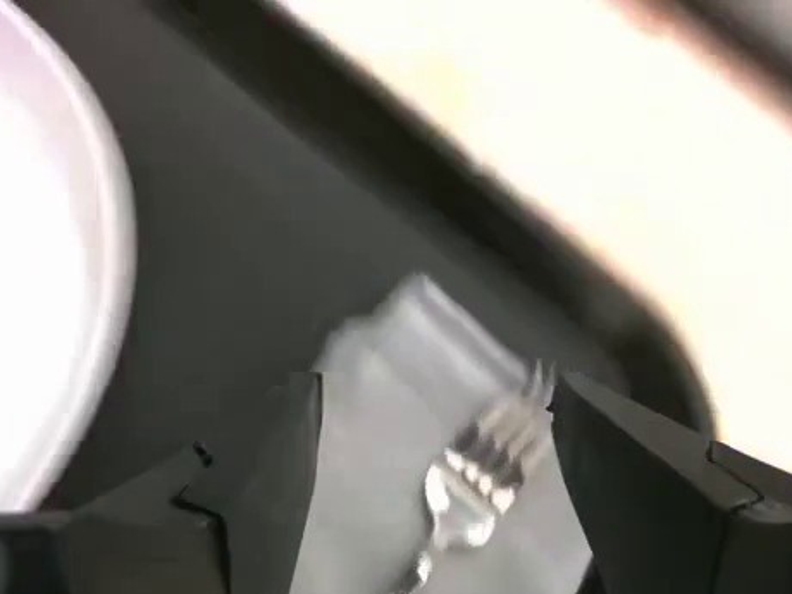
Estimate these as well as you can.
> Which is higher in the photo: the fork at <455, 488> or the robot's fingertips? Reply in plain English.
The robot's fingertips are higher in the photo.
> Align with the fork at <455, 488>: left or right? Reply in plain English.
To line up with the fork at <455, 488>, the gripper must shift right.
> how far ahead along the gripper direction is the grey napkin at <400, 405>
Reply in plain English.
The approach depth from the fingertips to the grey napkin at <400, 405> is about 7.9 centimeters.
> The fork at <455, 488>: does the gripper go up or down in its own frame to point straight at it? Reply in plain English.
In the gripper frame, the vertical direction toward the fork at <455, 488> is down.
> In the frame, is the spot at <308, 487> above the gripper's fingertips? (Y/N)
N.
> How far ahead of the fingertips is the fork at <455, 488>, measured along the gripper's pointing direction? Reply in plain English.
In the gripper's forward direction, the gap from the tips to the fork at <455, 488> measures 6.6 centimeters.
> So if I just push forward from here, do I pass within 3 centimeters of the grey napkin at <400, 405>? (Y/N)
N.
